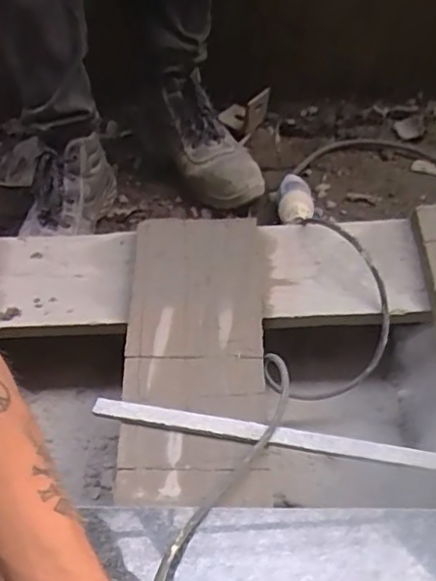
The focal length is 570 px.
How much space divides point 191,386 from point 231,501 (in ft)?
0.443

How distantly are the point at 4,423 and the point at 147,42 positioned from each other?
732 mm

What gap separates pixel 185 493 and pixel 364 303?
300mm

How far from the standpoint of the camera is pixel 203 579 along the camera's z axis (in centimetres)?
42.8

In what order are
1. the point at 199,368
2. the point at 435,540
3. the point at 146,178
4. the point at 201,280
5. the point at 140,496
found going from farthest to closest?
the point at 146,178, the point at 201,280, the point at 199,368, the point at 140,496, the point at 435,540

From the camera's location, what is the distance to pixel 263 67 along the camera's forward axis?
1.135m

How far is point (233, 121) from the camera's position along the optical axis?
1049mm

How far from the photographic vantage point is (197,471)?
1.676ft

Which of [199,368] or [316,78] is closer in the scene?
[199,368]

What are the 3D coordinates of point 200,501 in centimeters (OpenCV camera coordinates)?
(-1.6, 18.8, 48.4)

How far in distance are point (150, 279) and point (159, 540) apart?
1.051ft

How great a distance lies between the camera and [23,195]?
0.967m

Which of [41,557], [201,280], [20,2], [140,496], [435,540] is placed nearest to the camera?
[41,557]

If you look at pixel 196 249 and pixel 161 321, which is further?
pixel 196 249

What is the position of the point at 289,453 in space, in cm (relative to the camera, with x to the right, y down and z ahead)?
(8.6, 19.8, 67.2)

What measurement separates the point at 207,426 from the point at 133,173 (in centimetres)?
59.5

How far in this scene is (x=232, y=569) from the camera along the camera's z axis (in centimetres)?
43.2

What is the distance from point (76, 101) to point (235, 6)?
40.8 cm

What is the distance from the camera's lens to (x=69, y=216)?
839 millimetres

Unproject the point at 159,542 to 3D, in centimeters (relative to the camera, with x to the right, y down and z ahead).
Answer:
(-5.0, 21.1, 44.9)

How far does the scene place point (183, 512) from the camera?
0.467m

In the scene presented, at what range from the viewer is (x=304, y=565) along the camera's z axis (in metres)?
0.433

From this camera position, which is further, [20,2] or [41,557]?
[20,2]
